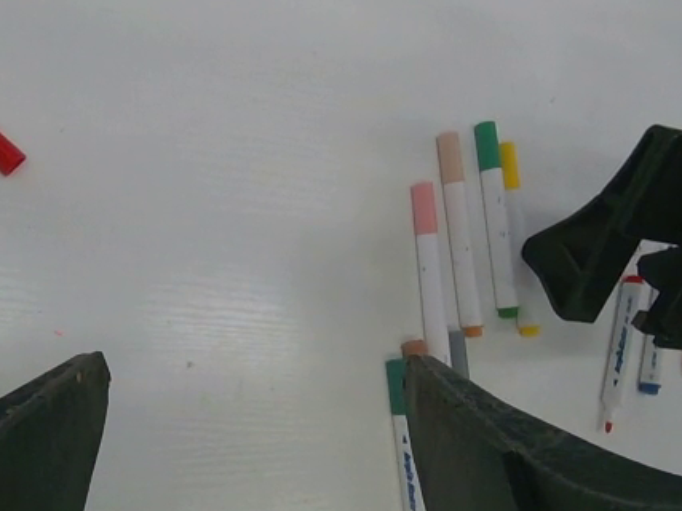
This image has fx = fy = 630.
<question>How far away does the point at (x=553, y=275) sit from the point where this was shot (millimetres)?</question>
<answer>358 mm.</answer>
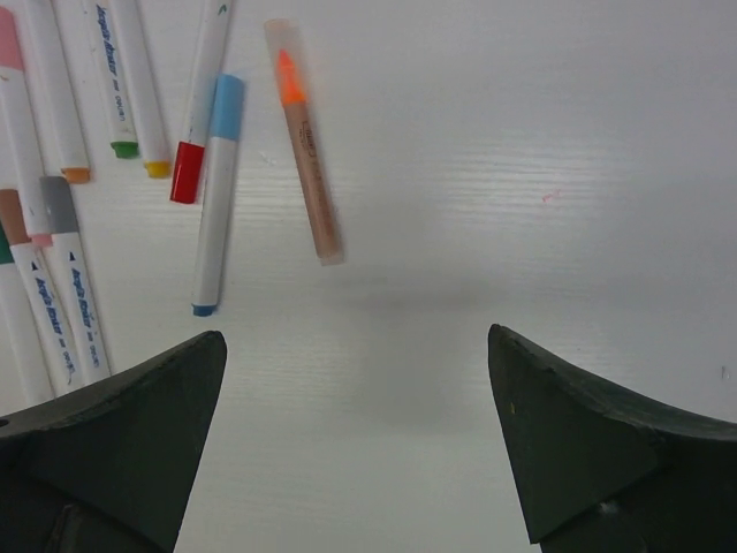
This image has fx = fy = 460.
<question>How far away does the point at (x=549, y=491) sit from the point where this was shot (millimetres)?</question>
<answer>99 mm.</answer>
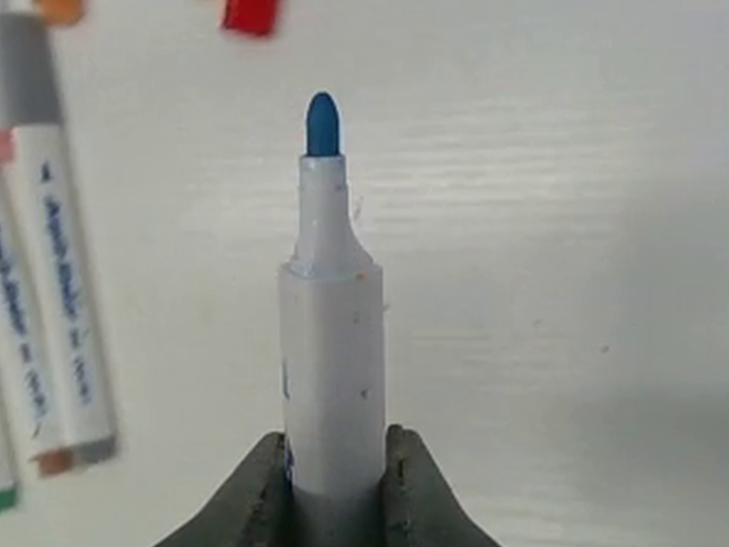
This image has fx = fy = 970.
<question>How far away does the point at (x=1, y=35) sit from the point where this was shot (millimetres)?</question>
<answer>261 mm.</answer>
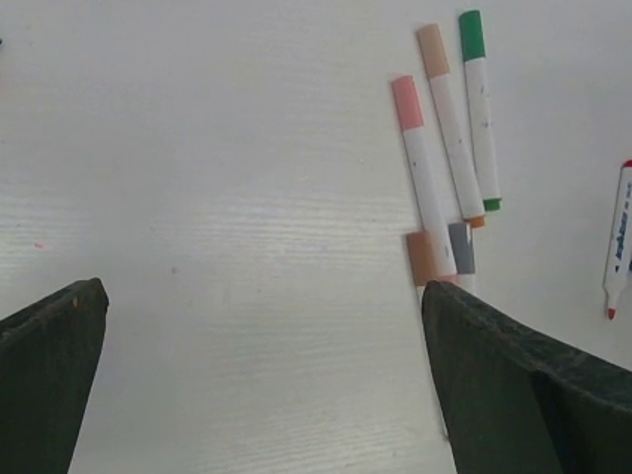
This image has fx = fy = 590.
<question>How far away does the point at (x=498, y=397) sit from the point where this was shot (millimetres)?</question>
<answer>101 mm.</answer>
